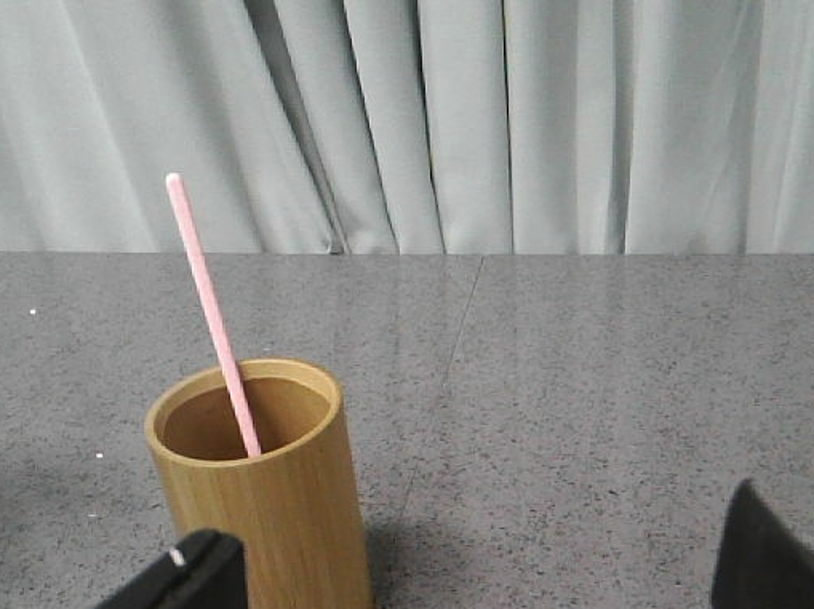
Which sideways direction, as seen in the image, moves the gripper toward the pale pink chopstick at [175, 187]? Left.
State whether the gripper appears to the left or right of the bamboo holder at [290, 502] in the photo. Right.
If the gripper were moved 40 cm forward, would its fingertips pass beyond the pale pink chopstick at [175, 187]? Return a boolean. True
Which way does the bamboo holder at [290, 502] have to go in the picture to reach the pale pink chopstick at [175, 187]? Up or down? Up.
